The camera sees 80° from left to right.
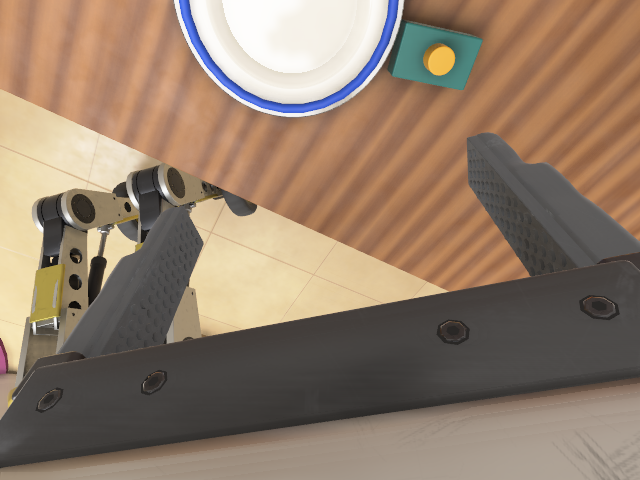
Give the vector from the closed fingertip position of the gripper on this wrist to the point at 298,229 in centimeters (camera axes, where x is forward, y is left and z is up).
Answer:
(131.7, 8.4, 2.2)

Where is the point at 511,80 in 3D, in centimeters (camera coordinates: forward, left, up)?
(42.7, -21.4, 17.8)

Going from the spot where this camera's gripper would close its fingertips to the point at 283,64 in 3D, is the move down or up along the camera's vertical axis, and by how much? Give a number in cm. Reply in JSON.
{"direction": "up", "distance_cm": 16.9}

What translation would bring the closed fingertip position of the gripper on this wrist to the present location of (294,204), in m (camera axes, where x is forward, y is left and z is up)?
(0.362, 0.036, 0.030)

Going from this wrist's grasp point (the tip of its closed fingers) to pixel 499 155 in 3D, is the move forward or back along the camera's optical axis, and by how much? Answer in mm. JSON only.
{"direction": "back", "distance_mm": 31}

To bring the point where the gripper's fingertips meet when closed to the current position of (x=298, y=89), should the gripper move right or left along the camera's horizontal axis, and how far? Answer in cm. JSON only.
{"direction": "left", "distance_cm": 2.5}

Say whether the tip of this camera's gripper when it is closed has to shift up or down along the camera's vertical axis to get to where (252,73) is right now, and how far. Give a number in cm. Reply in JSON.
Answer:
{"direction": "up", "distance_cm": 15.8}

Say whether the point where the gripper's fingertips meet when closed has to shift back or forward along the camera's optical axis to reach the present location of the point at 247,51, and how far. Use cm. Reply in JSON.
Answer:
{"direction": "forward", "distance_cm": 24.8}

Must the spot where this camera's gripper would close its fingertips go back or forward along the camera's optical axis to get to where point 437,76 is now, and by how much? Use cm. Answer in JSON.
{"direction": "forward", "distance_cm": 24.3}

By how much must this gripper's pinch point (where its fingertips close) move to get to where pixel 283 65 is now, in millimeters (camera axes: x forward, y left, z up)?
(257, 40, 169)

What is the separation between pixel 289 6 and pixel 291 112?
10.0cm

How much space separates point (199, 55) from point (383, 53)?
18.6cm

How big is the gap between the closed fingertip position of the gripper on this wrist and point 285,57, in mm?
309

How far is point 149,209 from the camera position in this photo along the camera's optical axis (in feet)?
2.654

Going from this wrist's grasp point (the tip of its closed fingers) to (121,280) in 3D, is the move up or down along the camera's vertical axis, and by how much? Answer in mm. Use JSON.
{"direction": "down", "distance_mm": 31}

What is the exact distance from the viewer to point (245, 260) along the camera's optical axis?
1550 mm

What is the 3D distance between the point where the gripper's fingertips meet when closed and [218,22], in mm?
317

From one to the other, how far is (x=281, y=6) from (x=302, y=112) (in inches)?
4.01

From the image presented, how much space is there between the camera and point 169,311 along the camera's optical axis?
128mm

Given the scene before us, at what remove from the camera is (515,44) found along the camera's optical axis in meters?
0.406
